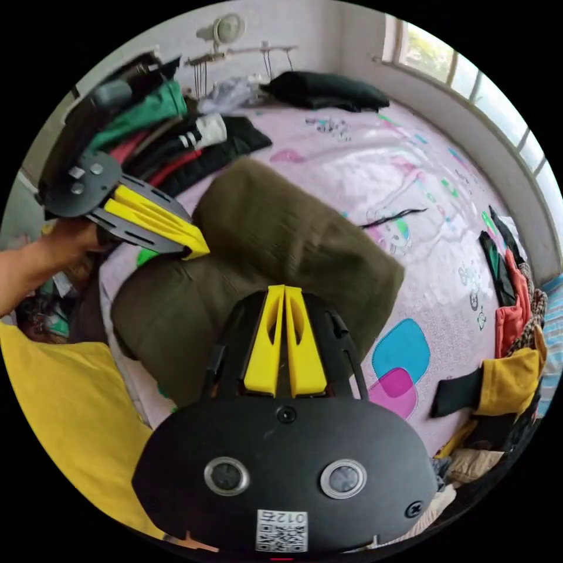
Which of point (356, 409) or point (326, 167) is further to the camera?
point (326, 167)

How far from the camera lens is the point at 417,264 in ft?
1.044

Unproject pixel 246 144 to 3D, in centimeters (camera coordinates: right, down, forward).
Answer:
(-11.2, -44.0, 39.1)

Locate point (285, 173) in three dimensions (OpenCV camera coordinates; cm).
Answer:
(0.8, -30.3, 38.4)

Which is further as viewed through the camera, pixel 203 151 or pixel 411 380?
pixel 203 151

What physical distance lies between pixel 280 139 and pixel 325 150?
16.4 centimetres

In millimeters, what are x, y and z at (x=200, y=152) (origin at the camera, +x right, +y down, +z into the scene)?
(-252, -408, 366)

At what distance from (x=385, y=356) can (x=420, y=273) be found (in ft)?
0.712

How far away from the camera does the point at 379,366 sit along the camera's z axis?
0.887ft

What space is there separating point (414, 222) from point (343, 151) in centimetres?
32.5

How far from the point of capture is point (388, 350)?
0.908 ft

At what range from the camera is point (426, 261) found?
0.320 metres

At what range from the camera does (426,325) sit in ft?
0.931

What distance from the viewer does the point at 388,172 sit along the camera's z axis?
1.294 feet

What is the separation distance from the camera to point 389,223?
1.131 ft

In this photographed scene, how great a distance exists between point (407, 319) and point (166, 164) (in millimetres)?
731

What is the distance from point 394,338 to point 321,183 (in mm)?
407

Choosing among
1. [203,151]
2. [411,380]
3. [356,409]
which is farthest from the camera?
[203,151]

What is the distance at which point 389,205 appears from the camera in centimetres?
35.8

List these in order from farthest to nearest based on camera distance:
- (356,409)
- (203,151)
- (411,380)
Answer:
(203,151)
(411,380)
(356,409)

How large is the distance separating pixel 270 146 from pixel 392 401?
0.774 metres

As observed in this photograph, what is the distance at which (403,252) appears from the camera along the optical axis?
326 mm

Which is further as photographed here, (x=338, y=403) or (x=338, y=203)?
(x=338, y=203)
